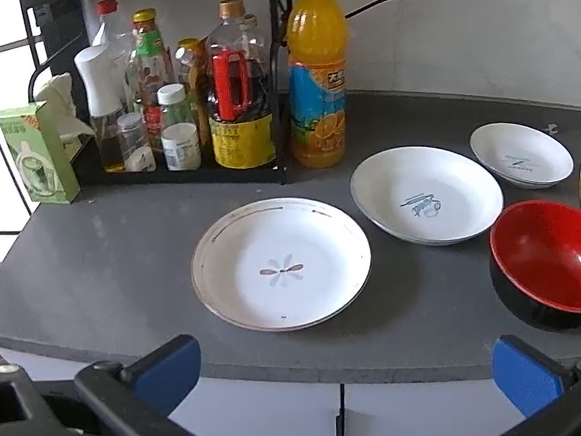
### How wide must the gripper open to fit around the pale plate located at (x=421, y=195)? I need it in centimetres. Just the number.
20.4

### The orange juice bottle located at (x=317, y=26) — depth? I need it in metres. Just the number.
0.531

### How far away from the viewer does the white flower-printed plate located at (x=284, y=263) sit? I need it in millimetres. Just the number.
523

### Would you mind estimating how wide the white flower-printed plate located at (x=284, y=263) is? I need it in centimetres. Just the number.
20.2

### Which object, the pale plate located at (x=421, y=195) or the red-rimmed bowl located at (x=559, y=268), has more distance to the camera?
pale plate

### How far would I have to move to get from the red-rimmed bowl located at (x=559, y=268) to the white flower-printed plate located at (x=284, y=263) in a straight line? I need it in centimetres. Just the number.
33.3

